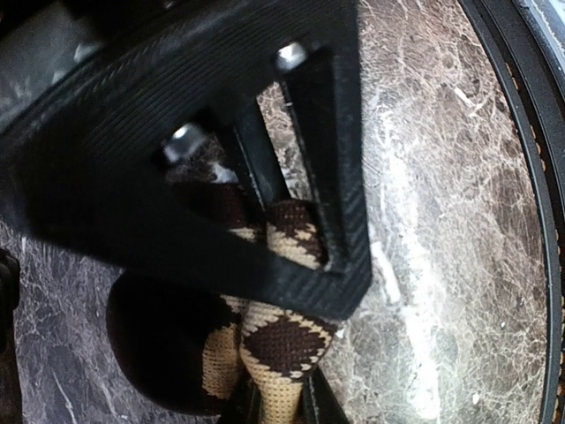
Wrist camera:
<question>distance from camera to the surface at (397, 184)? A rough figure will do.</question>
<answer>approximately 0.11 metres</answer>
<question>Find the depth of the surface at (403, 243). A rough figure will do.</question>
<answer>approximately 0.11 metres</answer>
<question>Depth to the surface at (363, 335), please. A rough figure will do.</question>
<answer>approximately 0.10 metres</answer>
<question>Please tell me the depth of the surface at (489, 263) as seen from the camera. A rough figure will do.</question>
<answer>approximately 0.10 metres</answer>
